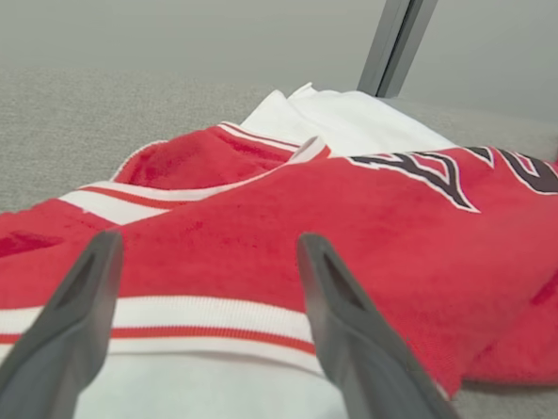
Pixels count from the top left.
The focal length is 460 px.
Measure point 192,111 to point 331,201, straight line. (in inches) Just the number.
6.3

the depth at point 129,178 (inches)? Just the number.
7.0

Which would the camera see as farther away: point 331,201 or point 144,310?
point 331,201

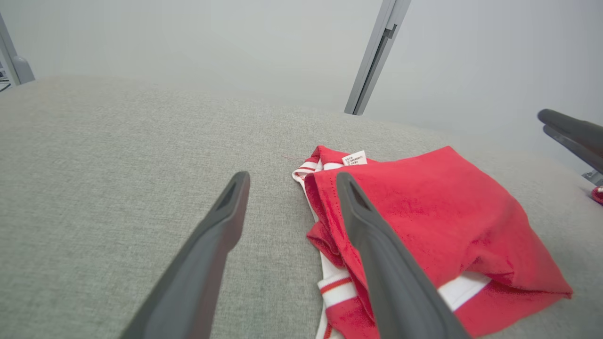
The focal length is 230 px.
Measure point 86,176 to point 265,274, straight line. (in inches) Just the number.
6.9

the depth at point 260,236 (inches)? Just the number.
7.1

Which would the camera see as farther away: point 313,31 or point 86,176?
point 313,31

